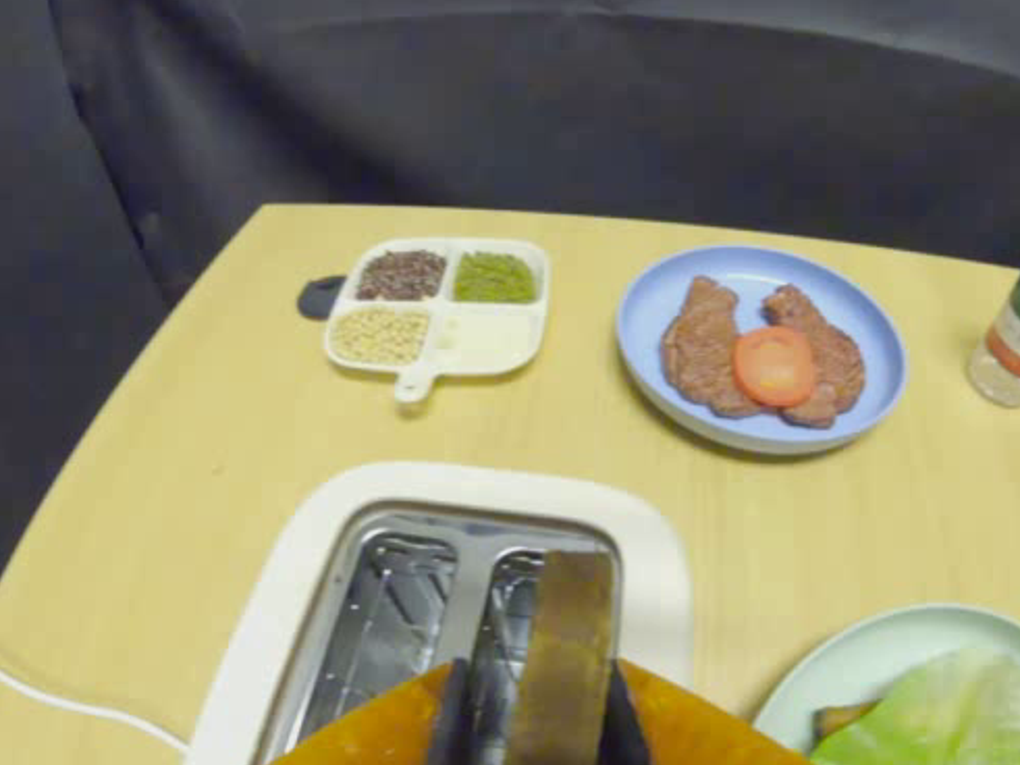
the white divided tray, width
(Unit: cm) A rough figure will do.
Approximately 16 cm
Calculate the distance from the white divided tray at <487, 337> to the tomato slice at <771, 358>. (Unit: cm) A rough figure will do.
Approximately 19 cm
